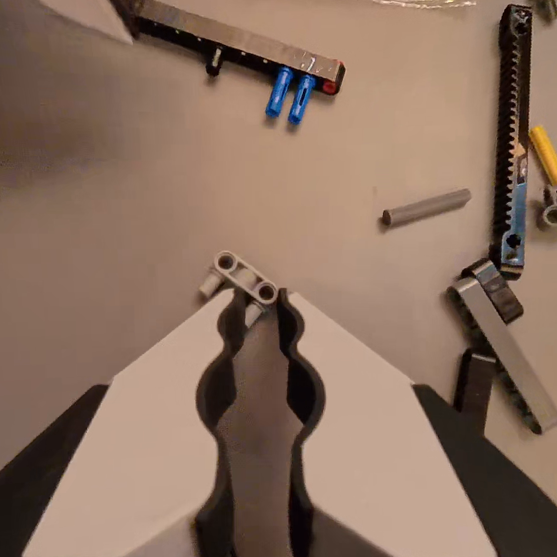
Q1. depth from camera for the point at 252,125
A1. 17.4 cm

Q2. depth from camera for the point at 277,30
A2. 18.6 cm

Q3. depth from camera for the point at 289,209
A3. 16.7 cm

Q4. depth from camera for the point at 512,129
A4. 17.5 cm

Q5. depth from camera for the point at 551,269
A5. 17.0 cm

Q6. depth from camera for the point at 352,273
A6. 16.2 cm

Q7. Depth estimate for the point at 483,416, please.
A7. 14.6 cm

